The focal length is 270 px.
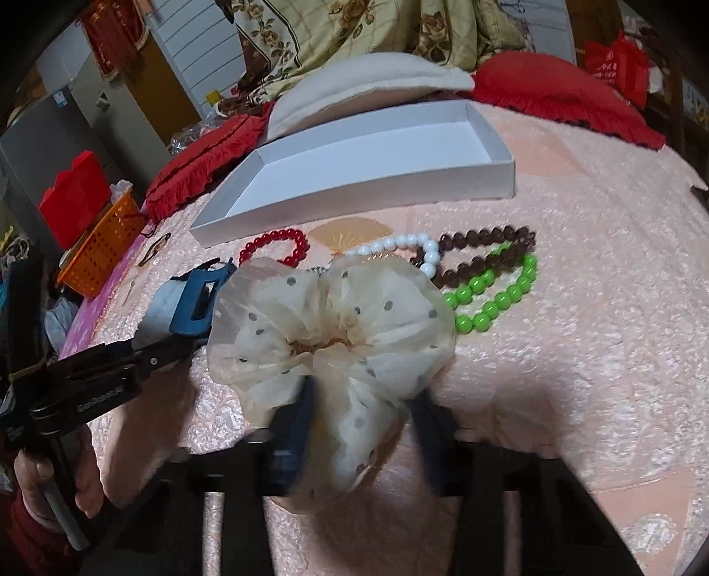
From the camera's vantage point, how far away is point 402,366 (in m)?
0.11

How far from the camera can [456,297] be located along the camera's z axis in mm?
144

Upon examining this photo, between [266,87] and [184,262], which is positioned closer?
[184,262]

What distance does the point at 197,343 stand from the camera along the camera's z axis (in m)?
0.19

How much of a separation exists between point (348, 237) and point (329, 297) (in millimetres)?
104

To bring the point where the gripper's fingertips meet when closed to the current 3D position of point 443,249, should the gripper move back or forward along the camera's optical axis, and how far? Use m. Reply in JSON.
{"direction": "forward", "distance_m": 0.040}

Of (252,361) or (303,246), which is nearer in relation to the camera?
(252,361)

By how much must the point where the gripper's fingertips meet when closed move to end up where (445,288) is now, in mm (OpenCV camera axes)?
(51, -52, 25)

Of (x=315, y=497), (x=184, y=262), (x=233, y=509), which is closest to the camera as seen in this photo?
(x=233, y=509)

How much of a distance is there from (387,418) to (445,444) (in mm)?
33

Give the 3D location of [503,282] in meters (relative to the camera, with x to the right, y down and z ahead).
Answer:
(0.086, -0.019, 0.144)

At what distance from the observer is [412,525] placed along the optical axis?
0.300 ft

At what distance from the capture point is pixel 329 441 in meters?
0.09

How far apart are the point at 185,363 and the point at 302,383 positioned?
14.6 centimetres

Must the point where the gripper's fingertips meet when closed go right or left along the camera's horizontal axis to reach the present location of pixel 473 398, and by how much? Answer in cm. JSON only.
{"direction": "right", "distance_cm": 5.3}

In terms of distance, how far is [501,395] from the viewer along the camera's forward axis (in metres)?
0.11

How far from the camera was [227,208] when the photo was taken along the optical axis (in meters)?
0.33

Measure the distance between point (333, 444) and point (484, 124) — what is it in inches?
12.48

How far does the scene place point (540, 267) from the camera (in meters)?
0.14

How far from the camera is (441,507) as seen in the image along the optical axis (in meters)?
0.09

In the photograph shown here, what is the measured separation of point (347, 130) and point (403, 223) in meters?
0.24

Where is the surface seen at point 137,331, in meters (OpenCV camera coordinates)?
(-0.189, 0.014, 0.179)

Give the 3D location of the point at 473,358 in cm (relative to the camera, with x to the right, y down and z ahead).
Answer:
(5.8, 2.2, 12.7)

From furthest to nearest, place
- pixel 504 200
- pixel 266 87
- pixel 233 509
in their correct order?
pixel 266 87 → pixel 504 200 → pixel 233 509

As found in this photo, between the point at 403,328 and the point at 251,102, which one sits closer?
the point at 403,328

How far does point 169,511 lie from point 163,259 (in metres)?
0.40

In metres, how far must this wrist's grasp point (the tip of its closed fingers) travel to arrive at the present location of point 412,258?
0.09
